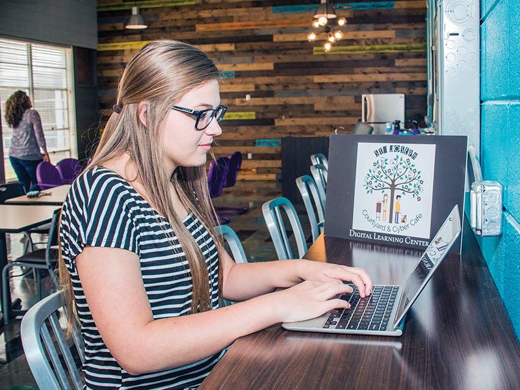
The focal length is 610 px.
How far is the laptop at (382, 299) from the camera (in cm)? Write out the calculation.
Endpoints: (283, 327), (458, 207)
Physical size: about 46.1 cm
Size in the image = sqrt((458 - 283)^2 + (327 - 207)^2) = 212 px
Distance from the camera = focal length * physical size / size in the image = 610 * 46.1 / 212 = 132.6 cm
